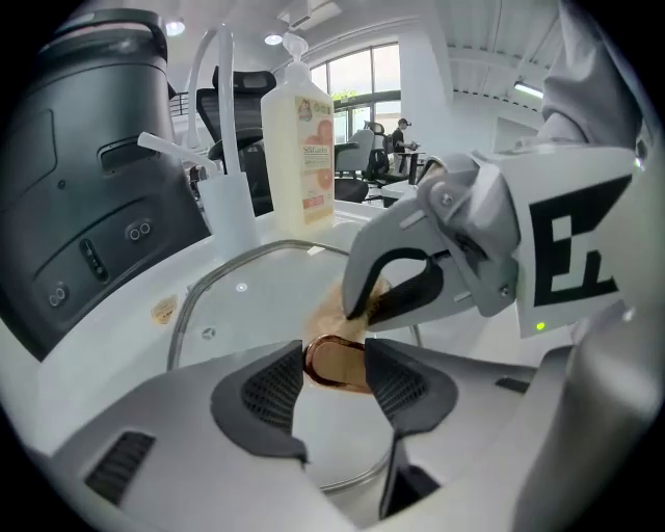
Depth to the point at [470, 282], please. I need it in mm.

78mm

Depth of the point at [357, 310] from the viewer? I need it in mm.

133mm

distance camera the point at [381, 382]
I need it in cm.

7.3cm

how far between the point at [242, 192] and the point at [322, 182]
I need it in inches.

4.9in

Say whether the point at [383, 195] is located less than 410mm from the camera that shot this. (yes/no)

no

